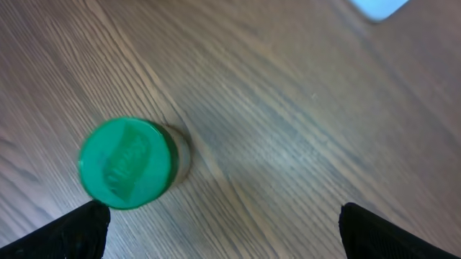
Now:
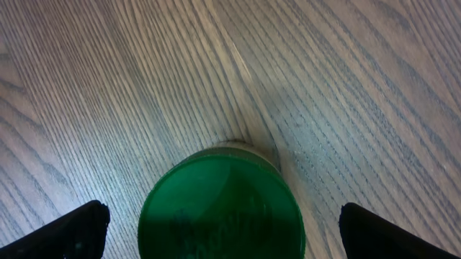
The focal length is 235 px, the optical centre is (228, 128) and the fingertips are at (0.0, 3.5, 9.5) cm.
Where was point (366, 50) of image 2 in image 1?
[233, 51]
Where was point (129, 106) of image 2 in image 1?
[79, 117]
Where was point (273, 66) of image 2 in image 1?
[175, 72]
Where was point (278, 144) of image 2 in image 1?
[186, 122]
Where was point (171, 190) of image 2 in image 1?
[94, 141]
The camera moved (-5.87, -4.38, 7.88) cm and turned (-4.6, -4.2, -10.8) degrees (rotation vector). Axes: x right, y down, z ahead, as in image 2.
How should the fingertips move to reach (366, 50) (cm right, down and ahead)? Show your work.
Match in image 1: (233, 51)
Lens distortion: small
With the camera's turn undone = (233, 51) rotated by (4.6, 4.2, 10.8) degrees = (267, 33)
Shift in x = 267 - 366 = -99 px
Pixels from centre = 267 - 228 = 39 px
Depth = (focal length · move right - pixels from centre · move ahead) / shift = (235 · (-5.87) - 39 · 7.88) / (-99) = (-1379.45 - 307.32) / (-99) = -1686.77 / (-99) = 17.0 cm
Right of the camera ≈ 10.1 cm
Down from the camera ≈ -5.8 cm
Offset = (right, down, depth) - fingertips = (10.1, -5.8, 17.0) - (0.0, 3.5, 9.5) = (10.1, -9.3, 7.5) cm
If I closed now, would that point be between the fingertips? no
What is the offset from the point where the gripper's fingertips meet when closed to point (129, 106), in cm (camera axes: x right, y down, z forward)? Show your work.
Match in image 1: (79, 117)
Lens distortion: small
With the camera's turn undone = (79, 117) rotated by (4.6, 4.2, 10.8) degrees = (107, 74)
Shift in y = 74 - 106 = -32 px
Pixels from centre = 74 - 128 = -54 px
Depth = (focal length · move down - pixels from centre · move ahead) / shift = (235 · (-4.38) - (-54) · 7.88) / (-32) = (-1029.3 - (-425.52)) / (-32) = -603.78 / (-32) = 18.9 cm
Right of the camera = (x - centre x) · depth / focal length = (129 - 228) · 18.9 / 235 = -8.0 cm
Down from the camera = (y - centre y) · depth / focal length = (106 - 128) · 18.9 / 235 = -1.8 cm
Offset = (right, down, depth) - fingertips = (-8.0, -1.8, 18.9) - (0.0, 3.5, 9.5) = (-8.0, -5.3, 9.4) cm
If I closed now, would that point be between the fingertips? no
